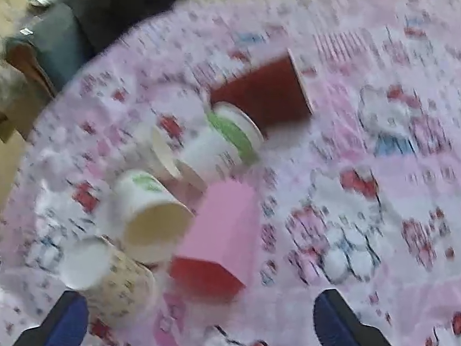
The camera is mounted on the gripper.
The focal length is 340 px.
### How big is the white cup located at x=227, y=143 along its longest side?
approx. 0.094m

### Measure how far the white cup located at x=227, y=143 and the pale yellow cartoon-print paper cup located at x=118, y=289 are from each other.
approx. 0.181m

### is the white cup located at x=227, y=143 thinner than 0.035m across
Return a boolean.
false

### Which one's further back, the white cup located at x=227, y=143 or the pale yellow cartoon-print paper cup located at x=118, y=289?
the white cup

